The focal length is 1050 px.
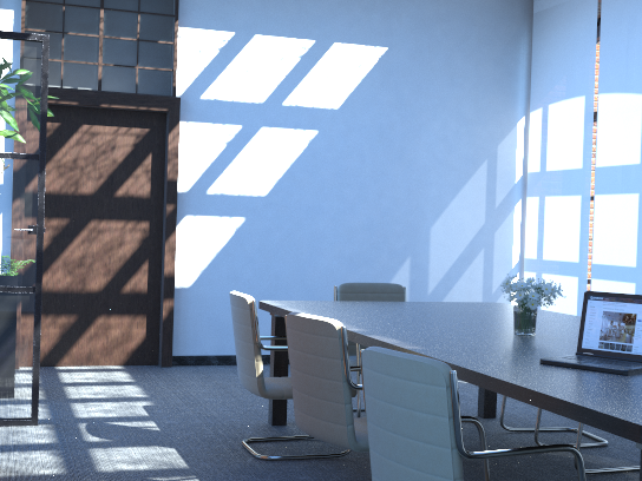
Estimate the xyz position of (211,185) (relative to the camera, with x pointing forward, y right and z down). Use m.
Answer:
(9.69, -1.00, -0.50)

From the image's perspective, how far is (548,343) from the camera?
4.81 metres

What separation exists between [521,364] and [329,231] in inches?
240

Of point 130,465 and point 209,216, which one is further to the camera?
point 209,216

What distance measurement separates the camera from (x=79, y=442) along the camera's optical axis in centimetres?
623

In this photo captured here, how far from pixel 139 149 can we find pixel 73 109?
2.17 feet

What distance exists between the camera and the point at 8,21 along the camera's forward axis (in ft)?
30.0

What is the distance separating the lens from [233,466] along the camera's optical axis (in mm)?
5709

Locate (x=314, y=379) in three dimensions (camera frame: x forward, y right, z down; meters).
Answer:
(4.65, -0.03, 0.62)

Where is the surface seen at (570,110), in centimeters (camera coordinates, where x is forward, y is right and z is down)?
(974, 235, -123)

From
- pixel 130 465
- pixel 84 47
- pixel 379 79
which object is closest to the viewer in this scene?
pixel 130 465

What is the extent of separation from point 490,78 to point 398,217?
172cm

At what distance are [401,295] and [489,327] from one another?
81.0 inches

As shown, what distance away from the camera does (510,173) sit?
1058 centimetres

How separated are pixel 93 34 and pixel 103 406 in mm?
3521

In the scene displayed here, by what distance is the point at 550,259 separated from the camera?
10.0m

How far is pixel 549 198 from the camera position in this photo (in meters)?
10.1

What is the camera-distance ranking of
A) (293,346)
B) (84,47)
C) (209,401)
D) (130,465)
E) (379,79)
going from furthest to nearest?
(379,79) → (84,47) → (209,401) → (130,465) → (293,346)

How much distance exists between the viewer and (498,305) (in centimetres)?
719

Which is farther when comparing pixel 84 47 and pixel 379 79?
pixel 379 79

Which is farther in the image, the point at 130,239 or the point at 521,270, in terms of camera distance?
the point at 521,270

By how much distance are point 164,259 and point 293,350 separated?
484 centimetres

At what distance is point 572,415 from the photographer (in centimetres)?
312
